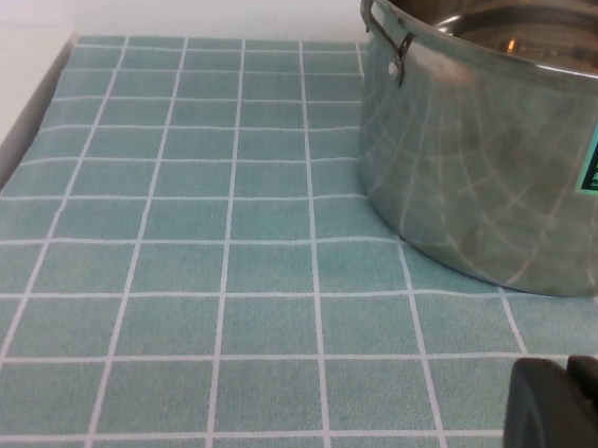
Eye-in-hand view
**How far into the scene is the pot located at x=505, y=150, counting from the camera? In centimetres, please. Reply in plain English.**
From the viewpoint of this photo, the pot located at x=505, y=150 is 29.7 centimetres away.

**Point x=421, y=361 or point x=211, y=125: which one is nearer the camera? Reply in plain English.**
In the comparison between point x=421, y=361 and point x=211, y=125, the closer to the camera is point x=421, y=361.

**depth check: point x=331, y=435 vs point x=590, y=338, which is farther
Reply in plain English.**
Between point x=331, y=435 and point x=590, y=338, the one lying at greater depth is point x=590, y=338.

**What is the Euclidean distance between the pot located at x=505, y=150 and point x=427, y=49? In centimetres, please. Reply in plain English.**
A string stretched from the pot located at x=505, y=150 to point x=427, y=49 would measure 5.9 centimetres.

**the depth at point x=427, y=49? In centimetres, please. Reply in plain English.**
Point x=427, y=49 sits 30.0 centimetres from the camera.

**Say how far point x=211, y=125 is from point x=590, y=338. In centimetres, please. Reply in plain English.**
Going straight from point x=211, y=125 to point x=590, y=338 covers 29.4 centimetres.

